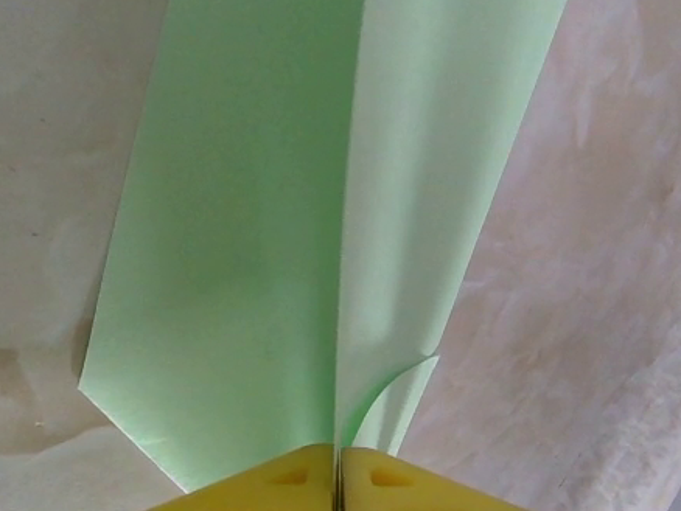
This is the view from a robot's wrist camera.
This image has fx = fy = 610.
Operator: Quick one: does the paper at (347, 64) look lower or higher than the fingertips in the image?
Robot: Higher.
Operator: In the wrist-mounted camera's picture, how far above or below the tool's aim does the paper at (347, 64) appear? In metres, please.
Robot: 0.054 m up.
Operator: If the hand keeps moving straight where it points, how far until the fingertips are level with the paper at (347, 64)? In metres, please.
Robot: 0.044 m.
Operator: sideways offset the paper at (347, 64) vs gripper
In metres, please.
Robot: 0.001 m to the right.
